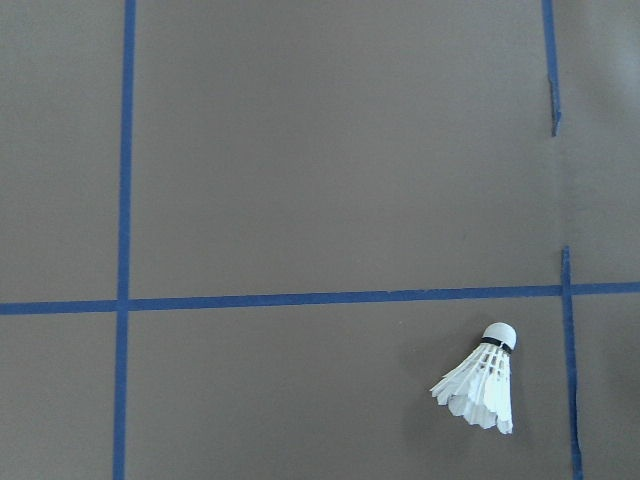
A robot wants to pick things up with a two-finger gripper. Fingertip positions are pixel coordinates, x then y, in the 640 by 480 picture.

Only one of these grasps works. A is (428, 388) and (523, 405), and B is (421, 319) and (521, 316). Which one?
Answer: A

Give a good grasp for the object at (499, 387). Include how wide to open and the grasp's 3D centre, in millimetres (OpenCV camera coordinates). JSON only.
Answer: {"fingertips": [[425, 379], [530, 382]], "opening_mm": 89, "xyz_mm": [132, 111, 391]}

